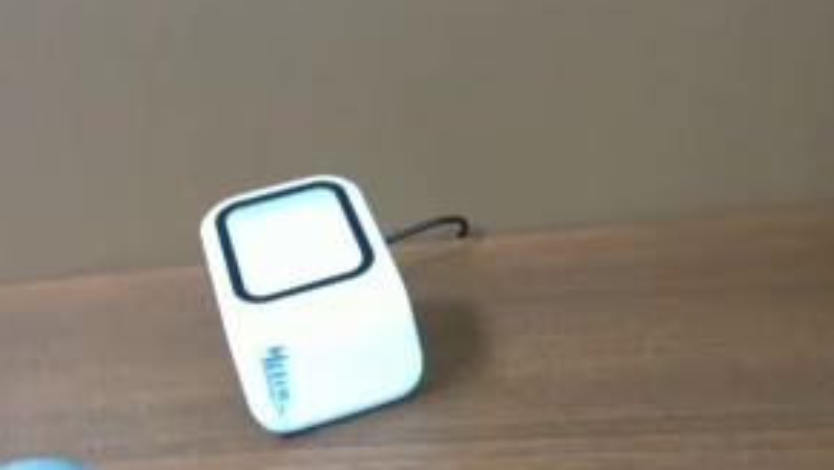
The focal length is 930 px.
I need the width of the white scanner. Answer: My estimate is 8.6 cm.
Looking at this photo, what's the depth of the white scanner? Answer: About 45.1 cm from the camera.
